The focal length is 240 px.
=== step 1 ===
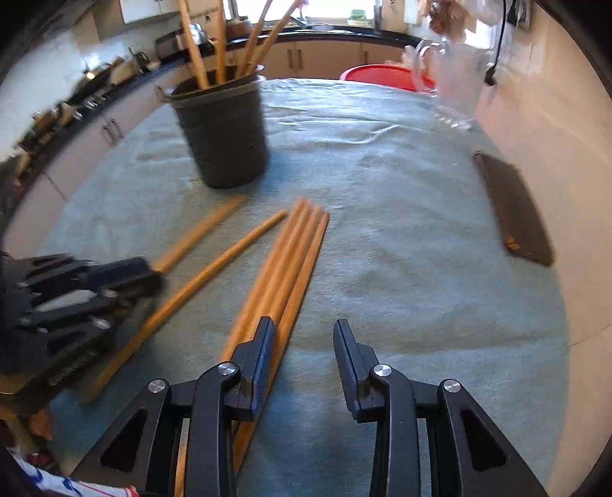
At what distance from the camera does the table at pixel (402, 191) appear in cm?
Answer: 18.9
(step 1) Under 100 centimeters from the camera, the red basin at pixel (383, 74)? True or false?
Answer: True
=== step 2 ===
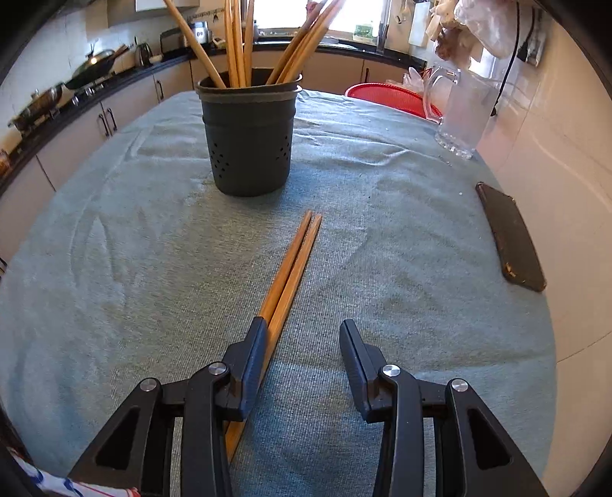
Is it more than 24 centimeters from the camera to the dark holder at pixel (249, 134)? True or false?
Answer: False
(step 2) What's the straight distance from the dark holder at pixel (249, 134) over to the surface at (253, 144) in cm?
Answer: 1.0
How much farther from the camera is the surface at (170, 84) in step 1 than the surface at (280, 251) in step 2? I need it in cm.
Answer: 75.7
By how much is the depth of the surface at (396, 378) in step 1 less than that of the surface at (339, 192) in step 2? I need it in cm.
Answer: 14.2
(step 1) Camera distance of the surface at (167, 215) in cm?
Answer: 19.1
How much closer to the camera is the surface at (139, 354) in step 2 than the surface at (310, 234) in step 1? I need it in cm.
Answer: 5.2
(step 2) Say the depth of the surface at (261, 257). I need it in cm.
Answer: 16.4
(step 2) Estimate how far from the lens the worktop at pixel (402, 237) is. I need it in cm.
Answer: 18.4
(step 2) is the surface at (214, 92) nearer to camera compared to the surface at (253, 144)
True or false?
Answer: True
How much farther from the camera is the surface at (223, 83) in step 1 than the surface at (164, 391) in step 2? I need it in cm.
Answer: 5.2
